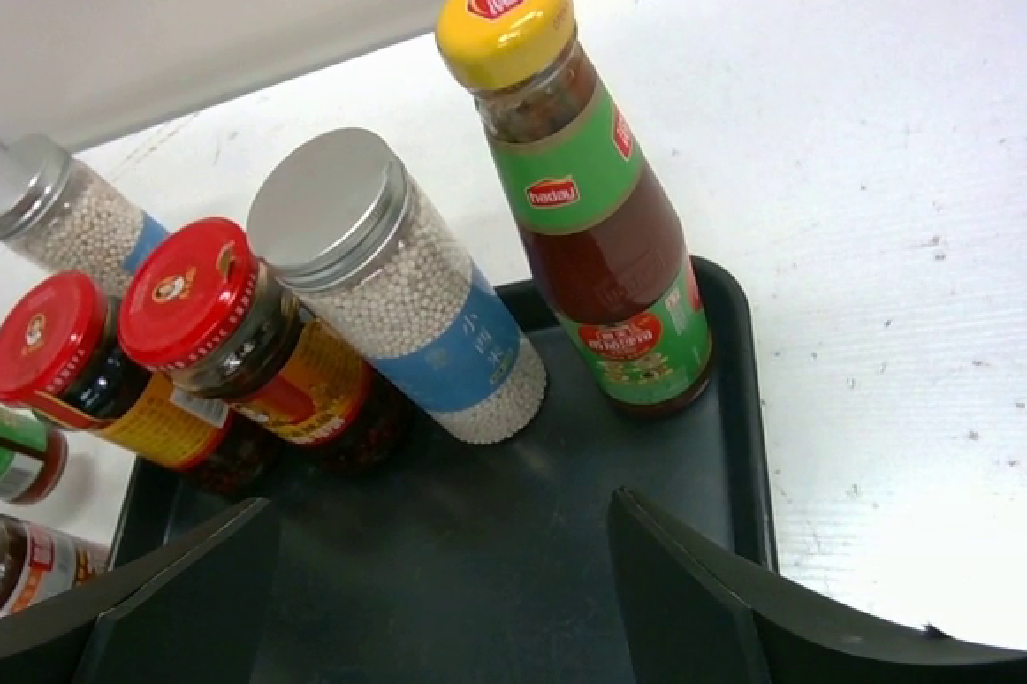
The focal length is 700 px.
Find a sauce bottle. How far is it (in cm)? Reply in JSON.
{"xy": [596, 220], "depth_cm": 20.1}
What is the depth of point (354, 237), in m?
0.213
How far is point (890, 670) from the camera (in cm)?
5.2
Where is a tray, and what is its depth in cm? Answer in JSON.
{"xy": [444, 681], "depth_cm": 29.8}
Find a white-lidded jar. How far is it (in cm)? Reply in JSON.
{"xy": [345, 228], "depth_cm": 21.3}
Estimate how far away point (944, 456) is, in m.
0.252
